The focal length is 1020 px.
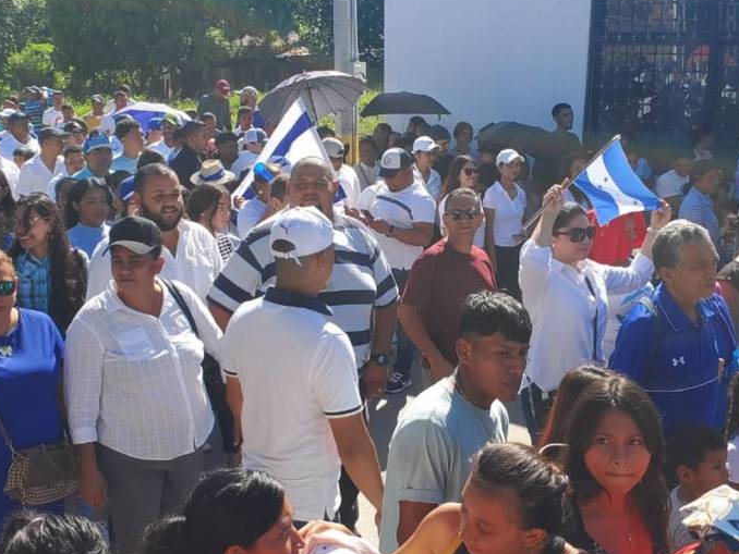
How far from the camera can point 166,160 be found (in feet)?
30.6

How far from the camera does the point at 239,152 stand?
33.8ft

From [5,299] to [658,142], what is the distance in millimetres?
10030

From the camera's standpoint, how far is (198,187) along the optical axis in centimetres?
625

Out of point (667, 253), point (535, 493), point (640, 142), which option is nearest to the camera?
point (535, 493)

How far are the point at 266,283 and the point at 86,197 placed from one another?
179 centimetres

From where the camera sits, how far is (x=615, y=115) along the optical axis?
12664 mm

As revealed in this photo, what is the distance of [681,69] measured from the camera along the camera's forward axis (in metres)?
12.3

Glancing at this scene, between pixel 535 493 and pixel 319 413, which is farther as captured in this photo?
pixel 319 413

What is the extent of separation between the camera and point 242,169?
384 inches

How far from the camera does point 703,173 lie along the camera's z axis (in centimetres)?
808

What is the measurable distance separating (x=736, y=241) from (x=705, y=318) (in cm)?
274

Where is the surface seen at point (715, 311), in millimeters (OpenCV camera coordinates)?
(1522, 153, 4494)

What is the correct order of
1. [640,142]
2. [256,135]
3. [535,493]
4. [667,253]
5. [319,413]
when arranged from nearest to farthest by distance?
[535,493], [319,413], [667,253], [256,135], [640,142]

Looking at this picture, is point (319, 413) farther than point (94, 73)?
No

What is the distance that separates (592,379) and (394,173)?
14.5ft

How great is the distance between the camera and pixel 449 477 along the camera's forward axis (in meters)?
2.98

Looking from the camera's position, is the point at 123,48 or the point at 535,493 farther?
the point at 123,48

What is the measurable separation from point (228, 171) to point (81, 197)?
336cm

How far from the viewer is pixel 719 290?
17.3 feet

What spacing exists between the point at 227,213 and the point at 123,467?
2581mm

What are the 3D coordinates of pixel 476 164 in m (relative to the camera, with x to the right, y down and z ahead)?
(1.02, -1.06, 9.67)

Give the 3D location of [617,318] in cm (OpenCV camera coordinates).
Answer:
(135, 23, 558)
